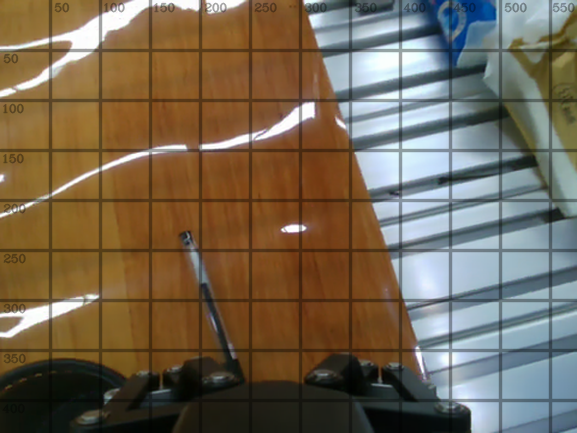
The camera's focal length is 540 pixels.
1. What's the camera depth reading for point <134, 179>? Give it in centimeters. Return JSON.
{"result_cm": 36}
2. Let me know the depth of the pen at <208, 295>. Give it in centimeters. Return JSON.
{"result_cm": 33}
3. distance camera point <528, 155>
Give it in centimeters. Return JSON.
{"result_cm": 38}
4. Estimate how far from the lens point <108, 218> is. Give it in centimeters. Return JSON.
{"result_cm": 35}
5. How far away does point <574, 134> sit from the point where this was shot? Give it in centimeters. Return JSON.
{"result_cm": 34}
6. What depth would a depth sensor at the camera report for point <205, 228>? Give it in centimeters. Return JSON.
{"result_cm": 35}
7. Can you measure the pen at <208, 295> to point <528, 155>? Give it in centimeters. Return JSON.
{"result_cm": 24}
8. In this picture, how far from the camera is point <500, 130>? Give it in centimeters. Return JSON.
{"result_cm": 38}
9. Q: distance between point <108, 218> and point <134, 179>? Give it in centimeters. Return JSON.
{"result_cm": 3}
